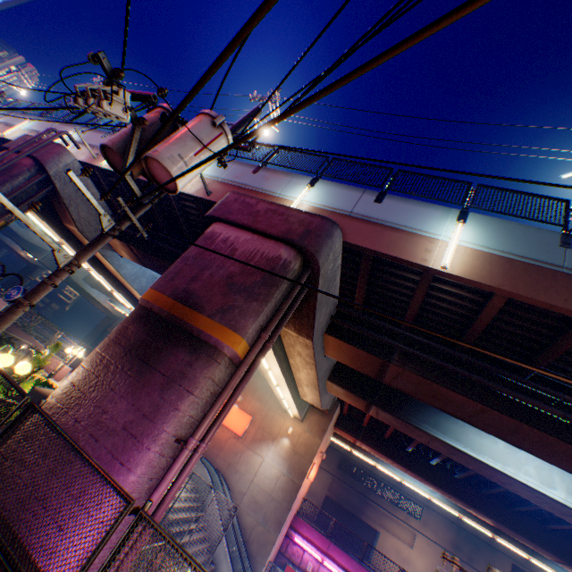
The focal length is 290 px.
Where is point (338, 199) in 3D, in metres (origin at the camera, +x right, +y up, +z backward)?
(1.79, 2.95, -9.77)

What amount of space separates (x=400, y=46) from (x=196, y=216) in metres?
12.7

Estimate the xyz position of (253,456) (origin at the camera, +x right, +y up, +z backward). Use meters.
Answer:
(-2.30, -12.03, -20.20)

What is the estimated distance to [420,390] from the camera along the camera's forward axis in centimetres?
1015

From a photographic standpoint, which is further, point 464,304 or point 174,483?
point 464,304

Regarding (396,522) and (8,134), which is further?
(396,522)

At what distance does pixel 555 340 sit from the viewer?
728 cm

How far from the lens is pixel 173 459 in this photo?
590cm

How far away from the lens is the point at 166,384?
598 centimetres

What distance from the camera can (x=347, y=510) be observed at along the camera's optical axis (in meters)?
38.7

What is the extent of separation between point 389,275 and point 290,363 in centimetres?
634

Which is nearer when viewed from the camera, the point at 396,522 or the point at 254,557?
the point at 254,557

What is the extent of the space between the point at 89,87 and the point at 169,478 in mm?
6719

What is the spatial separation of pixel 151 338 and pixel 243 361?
2.25 m

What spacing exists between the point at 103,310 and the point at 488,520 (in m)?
50.2

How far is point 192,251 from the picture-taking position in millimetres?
8195

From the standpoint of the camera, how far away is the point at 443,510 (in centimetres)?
3588

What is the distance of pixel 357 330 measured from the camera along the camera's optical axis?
33.8 feet

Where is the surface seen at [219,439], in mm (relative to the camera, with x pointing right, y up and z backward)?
(-4922, -11330, -21141)

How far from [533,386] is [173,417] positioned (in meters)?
9.93

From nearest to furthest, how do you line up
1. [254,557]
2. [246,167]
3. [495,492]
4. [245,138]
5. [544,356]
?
[245,138] → [544,356] → [246,167] → [254,557] → [495,492]

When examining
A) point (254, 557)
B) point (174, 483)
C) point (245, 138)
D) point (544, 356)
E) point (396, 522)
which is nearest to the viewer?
point (245, 138)

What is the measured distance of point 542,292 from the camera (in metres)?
6.82
